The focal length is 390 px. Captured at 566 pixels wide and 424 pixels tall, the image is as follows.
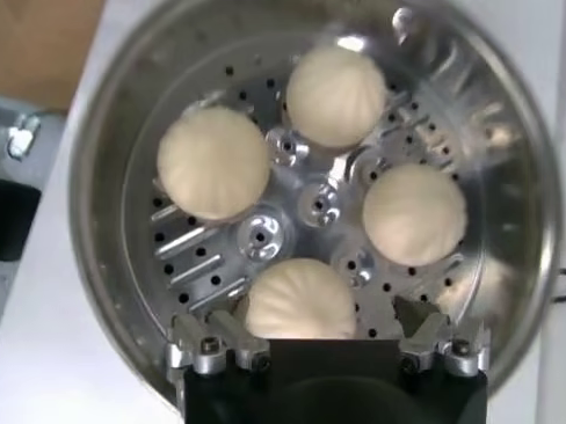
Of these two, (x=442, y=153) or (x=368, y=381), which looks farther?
(x=442, y=153)

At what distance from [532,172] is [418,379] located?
0.174m

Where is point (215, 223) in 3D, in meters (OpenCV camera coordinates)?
(-0.048, 0.008, 0.275)

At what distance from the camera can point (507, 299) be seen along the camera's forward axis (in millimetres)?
239

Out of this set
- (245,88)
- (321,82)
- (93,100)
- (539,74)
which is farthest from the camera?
(539,74)

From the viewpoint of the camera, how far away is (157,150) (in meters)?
0.278

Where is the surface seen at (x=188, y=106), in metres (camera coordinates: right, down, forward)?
(-0.070, -0.078, 0.290)

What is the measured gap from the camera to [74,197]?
20.4 cm

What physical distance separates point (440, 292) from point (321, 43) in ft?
0.717

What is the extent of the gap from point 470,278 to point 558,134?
0.332 meters

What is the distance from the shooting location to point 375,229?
0.274 metres

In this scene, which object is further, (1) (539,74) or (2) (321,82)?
(1) (539,74)

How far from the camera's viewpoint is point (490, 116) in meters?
0.264

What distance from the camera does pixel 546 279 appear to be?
22.1cm

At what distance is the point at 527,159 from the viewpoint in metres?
0.242

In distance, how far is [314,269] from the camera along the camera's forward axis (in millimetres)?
247

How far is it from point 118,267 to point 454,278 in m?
0.238

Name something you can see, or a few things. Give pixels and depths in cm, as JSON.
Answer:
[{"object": "tray", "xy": [259, 238], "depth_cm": 28.1}]
